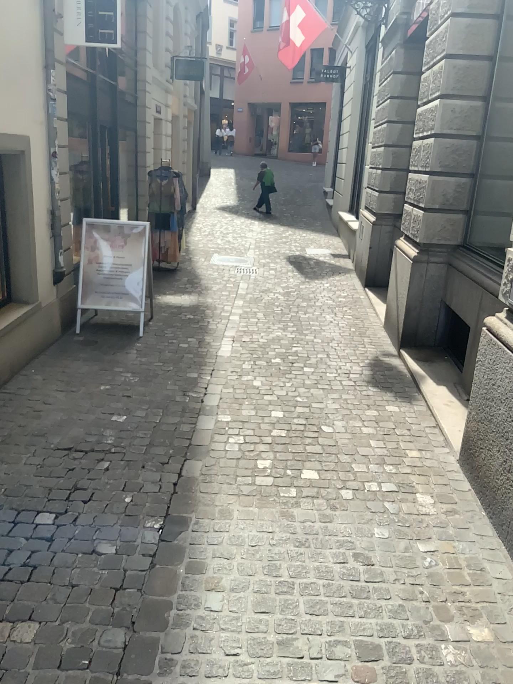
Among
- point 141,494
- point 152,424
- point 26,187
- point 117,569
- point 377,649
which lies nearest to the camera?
point 377,649

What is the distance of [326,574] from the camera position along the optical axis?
7.91 ft

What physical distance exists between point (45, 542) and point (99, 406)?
152 cm

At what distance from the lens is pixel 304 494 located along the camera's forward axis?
303 cm

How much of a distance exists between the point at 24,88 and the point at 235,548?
3.84 meters

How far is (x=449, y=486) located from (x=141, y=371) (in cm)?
255

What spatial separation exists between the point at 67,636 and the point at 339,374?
329 centimetres

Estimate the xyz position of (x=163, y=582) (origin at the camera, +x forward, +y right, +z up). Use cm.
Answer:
(233, -38, -101)

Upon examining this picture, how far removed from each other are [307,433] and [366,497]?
2.64 ft

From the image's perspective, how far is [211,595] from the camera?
2268mm

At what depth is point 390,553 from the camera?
257 cm

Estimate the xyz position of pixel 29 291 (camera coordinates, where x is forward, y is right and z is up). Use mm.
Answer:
(4684, -1858, 355)

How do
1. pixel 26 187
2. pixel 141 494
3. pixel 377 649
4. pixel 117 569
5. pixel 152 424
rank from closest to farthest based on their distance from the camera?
pixel 377 649 → pixel 117 569 → pixel 141 494 → pixel 152 424 → pixel 26 187

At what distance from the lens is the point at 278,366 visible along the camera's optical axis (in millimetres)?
4934

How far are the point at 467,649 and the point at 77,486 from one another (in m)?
1.97

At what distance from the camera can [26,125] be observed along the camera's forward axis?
4.55 meters

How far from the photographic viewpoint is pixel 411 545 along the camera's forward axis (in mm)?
2635

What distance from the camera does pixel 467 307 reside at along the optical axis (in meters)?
4.65

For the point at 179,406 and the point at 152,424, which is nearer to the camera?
the point at 152,424

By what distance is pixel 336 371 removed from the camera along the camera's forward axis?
4.97 meters

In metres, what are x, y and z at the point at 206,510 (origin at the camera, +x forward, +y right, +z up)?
(2.85, -0.25, -0.88)

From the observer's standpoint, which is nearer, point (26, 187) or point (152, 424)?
point (152, 424)
